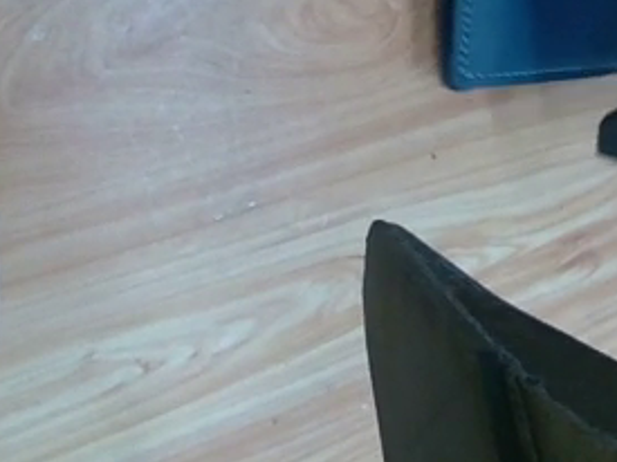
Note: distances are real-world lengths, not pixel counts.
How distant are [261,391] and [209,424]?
19mm

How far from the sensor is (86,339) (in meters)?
0.271

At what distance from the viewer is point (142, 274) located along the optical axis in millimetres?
273

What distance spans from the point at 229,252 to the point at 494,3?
105mm

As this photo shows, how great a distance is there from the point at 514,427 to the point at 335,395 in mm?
234

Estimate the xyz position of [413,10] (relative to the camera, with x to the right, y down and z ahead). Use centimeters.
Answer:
(3.1, -6.6, 28.9)

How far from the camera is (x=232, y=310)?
11.44 inches

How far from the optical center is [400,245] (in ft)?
0.444

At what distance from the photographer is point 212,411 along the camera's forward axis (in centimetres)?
29.8

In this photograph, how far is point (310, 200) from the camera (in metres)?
0.292

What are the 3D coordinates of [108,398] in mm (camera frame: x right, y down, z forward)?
(-58, 48, 279)

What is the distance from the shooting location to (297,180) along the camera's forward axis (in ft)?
0.944

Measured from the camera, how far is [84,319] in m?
0.269

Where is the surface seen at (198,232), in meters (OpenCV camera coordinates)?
(-0.032, 0.000, 0.277)

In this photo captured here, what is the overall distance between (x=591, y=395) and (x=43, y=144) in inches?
7.38

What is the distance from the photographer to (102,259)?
0.872ft
